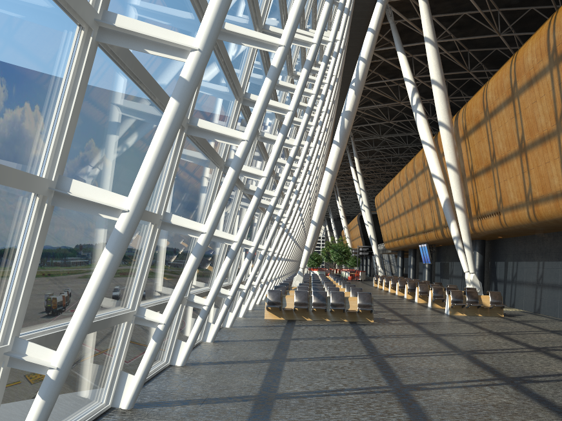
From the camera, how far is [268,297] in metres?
16.9

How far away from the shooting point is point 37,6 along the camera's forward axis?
10.8 ft

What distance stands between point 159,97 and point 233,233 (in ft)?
24.3

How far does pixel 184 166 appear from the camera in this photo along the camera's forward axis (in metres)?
7.18

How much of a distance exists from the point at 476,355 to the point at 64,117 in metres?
9.27

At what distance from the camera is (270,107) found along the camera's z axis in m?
9.31

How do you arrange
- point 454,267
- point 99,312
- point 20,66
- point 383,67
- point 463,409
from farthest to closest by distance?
point 383,67 > point 454,267 > point 463,409 > point 99,312 > point 20,66

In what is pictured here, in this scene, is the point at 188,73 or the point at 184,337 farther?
the point at 184,337

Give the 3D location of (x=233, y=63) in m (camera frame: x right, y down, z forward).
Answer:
(-0.67, -2.08, 8.39)

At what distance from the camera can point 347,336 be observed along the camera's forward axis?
519 inches

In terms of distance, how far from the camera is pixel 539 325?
55.2 feet

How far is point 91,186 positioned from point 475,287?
2288cm

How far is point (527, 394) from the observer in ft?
24.5

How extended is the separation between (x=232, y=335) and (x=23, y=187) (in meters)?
9.87

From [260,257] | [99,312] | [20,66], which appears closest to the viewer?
[20,66]

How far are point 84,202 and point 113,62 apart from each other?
1223 mm

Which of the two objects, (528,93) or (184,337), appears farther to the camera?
(528,93)

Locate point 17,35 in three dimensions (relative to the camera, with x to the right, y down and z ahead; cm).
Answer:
(-140, -92, 317)

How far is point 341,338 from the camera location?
12.8m

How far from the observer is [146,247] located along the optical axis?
6.43 metres

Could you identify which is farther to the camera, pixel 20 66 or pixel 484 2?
pixel 484 2

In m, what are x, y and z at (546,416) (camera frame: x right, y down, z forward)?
(3.07, 2.38, 6.32)

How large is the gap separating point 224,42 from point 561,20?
10.1 metres
